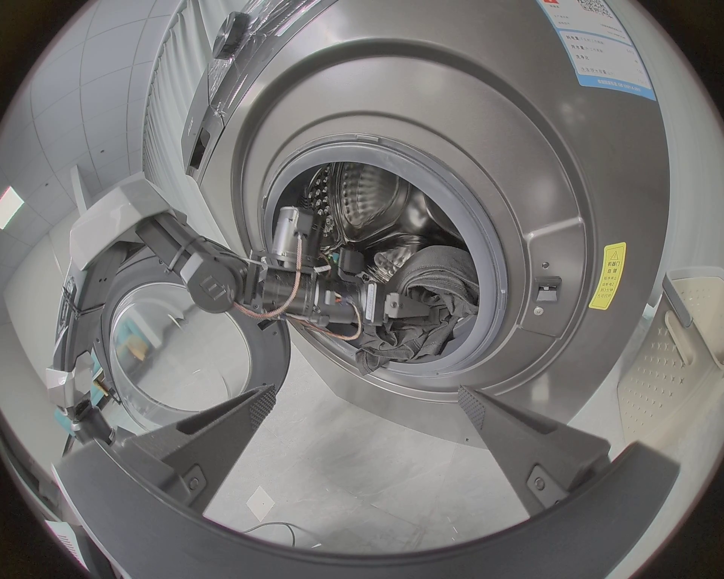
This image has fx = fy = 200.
**Next, the distance between the surface at (525, 205) and the surface at (255, 228). Measure in cm.**
32.8 cm

**Next, the distance between the surface at (456, 212) and the surface at (531, 334). Measure in cm.**
12.8 cm

**Next, the distance between the surface at (299, 181) and the surface at (210, 290). Measure in cm.**
14.2 cm

**is the surface at (210, 290) closer than 27 cm to the camera**
yes

